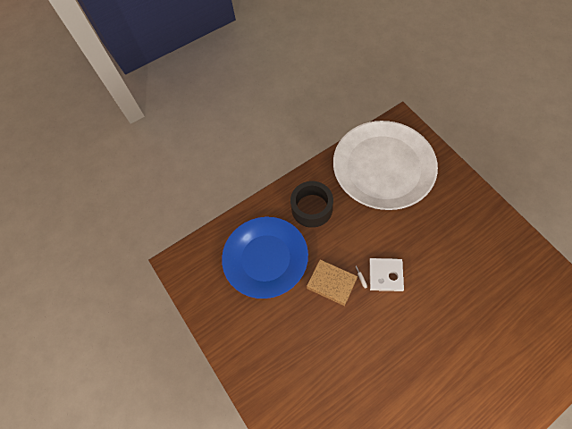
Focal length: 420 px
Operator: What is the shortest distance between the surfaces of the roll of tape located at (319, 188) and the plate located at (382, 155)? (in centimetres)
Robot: approximately 3.6cm
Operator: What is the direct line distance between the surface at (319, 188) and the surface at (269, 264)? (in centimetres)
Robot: approximately 21.5cm
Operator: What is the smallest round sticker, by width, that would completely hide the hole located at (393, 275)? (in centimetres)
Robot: approximately 2.2cm
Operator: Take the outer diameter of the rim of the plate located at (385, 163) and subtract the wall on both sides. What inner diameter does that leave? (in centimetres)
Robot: approximately 25.3cm
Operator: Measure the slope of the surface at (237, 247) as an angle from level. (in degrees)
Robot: approximately 19°
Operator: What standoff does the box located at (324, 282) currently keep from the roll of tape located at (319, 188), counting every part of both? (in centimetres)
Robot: approximately 9.0cm
